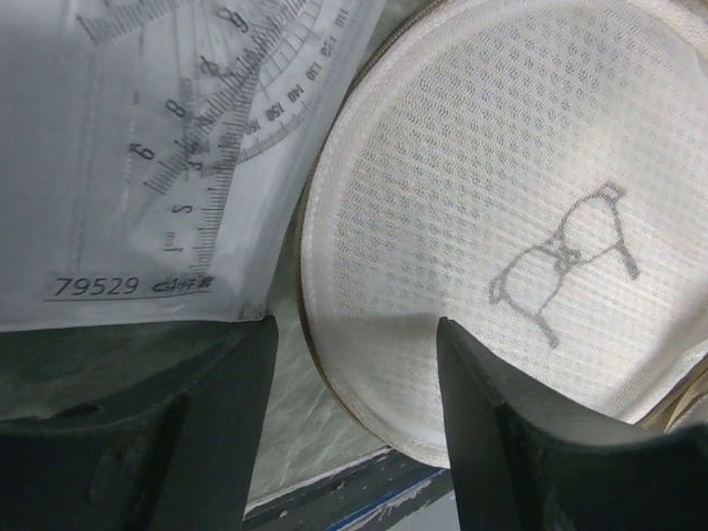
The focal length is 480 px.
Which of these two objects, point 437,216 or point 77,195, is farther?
point 437,216

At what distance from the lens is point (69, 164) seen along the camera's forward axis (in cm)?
8.9

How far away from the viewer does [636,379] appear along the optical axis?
0.607 feet

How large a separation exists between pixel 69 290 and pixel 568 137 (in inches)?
5.41

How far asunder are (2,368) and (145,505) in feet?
0.20

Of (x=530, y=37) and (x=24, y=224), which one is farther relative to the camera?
(x=530, y=37)

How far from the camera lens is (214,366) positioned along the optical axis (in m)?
0.10

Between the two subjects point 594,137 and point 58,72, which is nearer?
point 58,72

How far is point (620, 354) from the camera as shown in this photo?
0.578 ft

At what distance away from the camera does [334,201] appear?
131mm

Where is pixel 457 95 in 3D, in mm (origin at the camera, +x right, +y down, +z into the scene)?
(28, -46, 129)

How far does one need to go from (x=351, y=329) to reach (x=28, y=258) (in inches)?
3.32

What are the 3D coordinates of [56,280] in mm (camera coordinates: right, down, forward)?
(-60, 3, 98)

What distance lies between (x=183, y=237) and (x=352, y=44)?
62 mm

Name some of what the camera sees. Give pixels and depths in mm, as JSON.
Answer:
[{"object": "black emblem", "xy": [572, 256], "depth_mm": 156}, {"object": "bag", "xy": [128, 145], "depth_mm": 94}]

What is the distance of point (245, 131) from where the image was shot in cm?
11.0

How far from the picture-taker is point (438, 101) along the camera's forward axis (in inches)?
5.06

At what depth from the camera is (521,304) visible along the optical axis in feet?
0.52
